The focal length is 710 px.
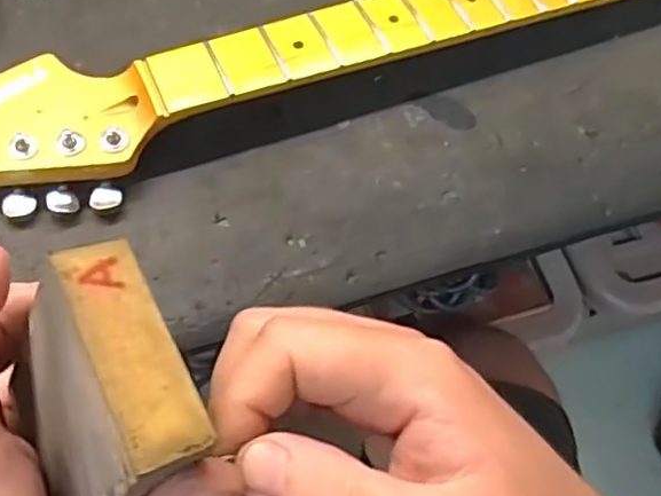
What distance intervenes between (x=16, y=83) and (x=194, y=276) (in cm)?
14.9

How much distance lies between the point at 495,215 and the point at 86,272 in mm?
275

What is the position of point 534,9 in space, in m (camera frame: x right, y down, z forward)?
(0.120, -0.143, 0.438)

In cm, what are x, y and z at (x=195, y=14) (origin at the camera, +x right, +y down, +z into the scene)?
(-8.6, -14.9, 43.8)

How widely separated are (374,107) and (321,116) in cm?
3.4

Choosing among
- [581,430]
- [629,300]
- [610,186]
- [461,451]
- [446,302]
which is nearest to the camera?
[461,451]

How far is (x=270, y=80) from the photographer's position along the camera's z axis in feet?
1.273

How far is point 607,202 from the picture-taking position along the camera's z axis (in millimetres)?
441

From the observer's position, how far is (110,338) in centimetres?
19.7

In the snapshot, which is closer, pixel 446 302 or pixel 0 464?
pixel 0 464

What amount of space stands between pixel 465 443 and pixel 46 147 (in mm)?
262

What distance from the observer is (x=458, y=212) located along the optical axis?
419mm

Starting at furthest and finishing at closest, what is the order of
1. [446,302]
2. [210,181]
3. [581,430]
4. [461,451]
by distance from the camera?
[581,430] > [446,302] > [210,181] > [461,451]

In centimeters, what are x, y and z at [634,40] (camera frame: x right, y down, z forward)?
(19.5, -13.6, 48.8)

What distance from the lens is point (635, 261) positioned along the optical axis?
863 millimetres

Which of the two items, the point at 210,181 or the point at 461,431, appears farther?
the point at 210,181

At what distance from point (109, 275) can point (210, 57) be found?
21.5 centimetres

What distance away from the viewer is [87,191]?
1.227ft

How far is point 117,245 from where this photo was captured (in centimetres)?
21.3

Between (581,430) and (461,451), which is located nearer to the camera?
(461,451)

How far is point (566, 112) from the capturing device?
45.8 centimetres

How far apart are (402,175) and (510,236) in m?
0.069

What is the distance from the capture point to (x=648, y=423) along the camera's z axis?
1.207 meters
